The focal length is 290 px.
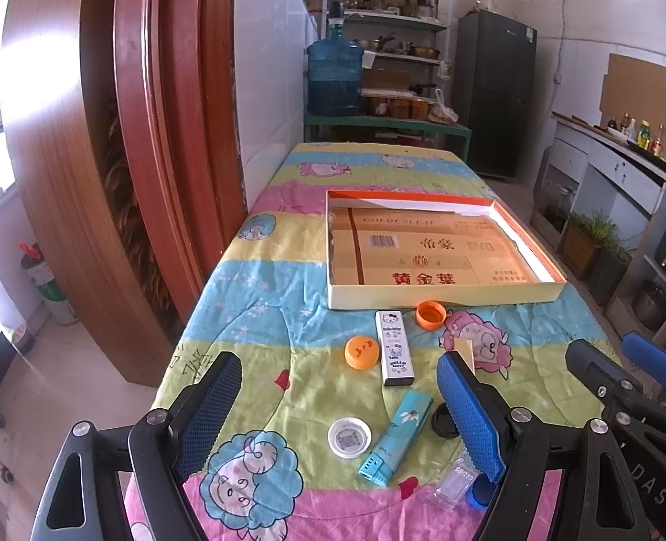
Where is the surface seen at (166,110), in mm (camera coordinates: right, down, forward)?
(-205, -195, 278)

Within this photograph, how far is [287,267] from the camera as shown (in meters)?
0.350

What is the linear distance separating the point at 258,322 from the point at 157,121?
0.274 meters

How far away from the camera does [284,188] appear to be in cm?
53.6

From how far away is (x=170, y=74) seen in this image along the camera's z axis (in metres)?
0.253

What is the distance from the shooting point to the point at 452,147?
2233 millimetres

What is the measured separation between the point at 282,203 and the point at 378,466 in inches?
16.70

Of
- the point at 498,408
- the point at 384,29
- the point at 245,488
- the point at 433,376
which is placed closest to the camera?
the point at 498,408

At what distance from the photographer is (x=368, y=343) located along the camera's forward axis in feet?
0.818

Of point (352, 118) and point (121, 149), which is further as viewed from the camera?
point (352, 118)

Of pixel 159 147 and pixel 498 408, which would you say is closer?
pixel 498 408

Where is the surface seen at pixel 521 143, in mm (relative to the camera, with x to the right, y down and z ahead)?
(1634, -1119, 2015)

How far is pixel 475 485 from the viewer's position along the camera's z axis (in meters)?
0.145

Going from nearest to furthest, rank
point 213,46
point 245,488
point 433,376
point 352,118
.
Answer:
point 245,488
point 433,376
point 213,46
point 352,118

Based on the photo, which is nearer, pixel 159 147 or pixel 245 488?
pixel 245 488

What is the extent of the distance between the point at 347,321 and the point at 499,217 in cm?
34.5

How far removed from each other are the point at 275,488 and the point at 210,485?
47 millimetres

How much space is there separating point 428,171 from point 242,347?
0.593 m

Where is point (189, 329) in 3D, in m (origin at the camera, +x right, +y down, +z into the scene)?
(-0.146, 0.059, 0.270)

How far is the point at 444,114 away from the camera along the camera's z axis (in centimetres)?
121.1

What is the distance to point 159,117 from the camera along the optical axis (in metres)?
0.278

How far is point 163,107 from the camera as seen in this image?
27.3 centimetres

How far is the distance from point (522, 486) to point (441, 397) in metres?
0.188
